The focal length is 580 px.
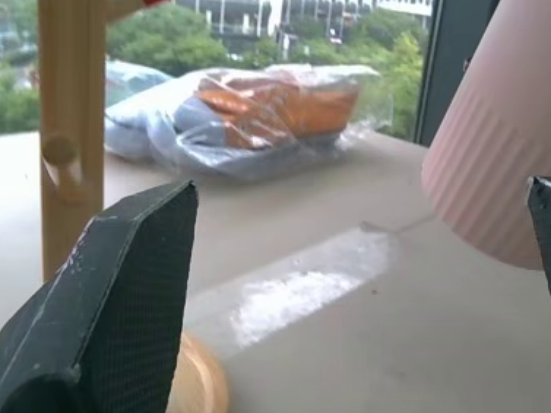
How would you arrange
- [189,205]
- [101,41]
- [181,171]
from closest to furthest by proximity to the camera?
1. [189,205]
2. [101,41]
3. [181,171]

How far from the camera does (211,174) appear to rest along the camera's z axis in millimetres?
577

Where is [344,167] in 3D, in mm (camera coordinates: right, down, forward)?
(76, -44, 635)

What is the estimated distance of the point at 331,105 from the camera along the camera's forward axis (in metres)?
0.648

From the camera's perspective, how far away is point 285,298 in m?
0.366

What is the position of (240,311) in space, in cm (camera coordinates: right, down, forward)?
(-2.0, 6.2, 34.8)

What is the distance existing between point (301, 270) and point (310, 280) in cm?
1.5

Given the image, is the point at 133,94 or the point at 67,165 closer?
the point at 67,165

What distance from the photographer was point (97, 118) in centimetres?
19.8

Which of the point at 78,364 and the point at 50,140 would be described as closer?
the point at 78,364

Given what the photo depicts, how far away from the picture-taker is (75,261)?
7.0cm

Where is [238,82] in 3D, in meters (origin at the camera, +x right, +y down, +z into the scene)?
(-0.038, -0.130, 0.596)

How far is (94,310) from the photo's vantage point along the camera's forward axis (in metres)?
0.063

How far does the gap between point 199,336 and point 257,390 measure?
0.055 meters

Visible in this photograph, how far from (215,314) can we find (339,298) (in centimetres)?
8.0

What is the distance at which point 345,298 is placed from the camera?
0.370 meters

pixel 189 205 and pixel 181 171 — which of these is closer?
pixel 189 205

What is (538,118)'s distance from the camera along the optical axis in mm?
186

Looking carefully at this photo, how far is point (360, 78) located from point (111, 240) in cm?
65.4

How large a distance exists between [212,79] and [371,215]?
0.220m

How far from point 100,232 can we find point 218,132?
47.0cm

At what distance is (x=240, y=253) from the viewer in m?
0.423

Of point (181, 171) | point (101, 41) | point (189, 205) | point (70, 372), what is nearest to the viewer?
point (70, 372)
